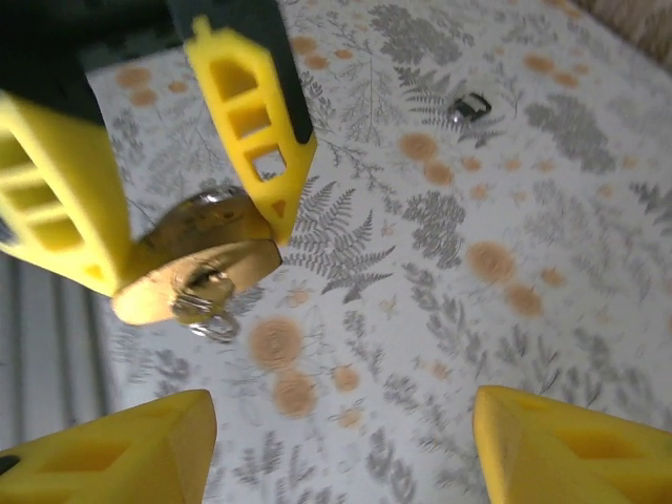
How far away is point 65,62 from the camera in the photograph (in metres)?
0.129

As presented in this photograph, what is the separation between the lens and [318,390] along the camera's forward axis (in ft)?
0.948

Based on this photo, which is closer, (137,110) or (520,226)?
(520,226)

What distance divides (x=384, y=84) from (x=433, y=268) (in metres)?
0.250

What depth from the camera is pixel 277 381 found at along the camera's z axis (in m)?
0.290

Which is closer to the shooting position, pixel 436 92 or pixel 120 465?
pixel 120 465

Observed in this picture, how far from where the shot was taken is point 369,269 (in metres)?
0.345

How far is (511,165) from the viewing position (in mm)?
421

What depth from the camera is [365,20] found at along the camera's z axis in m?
0.557

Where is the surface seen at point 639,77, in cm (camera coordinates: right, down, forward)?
(38.8, -22.5, 52.3)

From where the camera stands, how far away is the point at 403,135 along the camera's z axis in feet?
1.428

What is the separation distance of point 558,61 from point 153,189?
520 mm

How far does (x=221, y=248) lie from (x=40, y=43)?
0.080 m

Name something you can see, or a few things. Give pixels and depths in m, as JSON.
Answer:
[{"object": "padlock", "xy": [194, 247], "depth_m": 0.113}, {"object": "key", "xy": [205, 297], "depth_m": 0.115}]

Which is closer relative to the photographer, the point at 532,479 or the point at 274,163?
the point at 532,479

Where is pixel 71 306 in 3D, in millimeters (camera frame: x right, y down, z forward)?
(-206, 42, 312)

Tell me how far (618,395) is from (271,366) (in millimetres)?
256

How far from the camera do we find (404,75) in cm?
49.3
